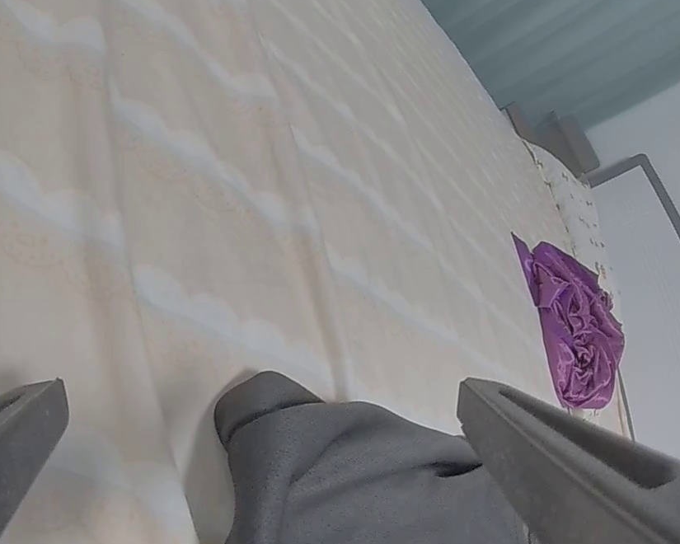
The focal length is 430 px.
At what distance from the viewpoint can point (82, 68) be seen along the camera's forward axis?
143mm

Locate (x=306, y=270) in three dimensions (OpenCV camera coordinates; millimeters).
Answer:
(-18, 0, 234)

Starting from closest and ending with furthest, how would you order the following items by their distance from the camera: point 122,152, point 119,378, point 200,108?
point 119,378, point 122,152, point 200,108

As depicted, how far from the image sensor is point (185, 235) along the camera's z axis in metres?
0.173

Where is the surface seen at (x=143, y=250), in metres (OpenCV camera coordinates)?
(-0.075, -0.007, 0.153)

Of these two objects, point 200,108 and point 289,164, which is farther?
point 289,164

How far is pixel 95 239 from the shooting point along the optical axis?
13.6cm

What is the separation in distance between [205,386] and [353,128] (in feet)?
0.841

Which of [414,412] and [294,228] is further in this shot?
[414,412]

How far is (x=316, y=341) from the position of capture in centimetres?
22.3

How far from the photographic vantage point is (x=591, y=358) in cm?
70.6

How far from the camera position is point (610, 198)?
1.757m

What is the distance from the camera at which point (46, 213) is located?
122 mm

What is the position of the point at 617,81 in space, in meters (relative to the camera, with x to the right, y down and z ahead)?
(1.348, -0.816, 1.747)

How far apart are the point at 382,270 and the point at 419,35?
0.708m

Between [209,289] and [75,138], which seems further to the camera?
[209,289]

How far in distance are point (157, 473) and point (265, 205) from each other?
0.140m

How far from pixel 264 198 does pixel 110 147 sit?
3.60 inches

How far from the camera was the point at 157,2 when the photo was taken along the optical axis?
195mm

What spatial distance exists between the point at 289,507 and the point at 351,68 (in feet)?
1.256

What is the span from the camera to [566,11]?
145.2cm

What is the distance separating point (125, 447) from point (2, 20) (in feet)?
0.550

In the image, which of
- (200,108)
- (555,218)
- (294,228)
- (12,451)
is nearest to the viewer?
(12,451)
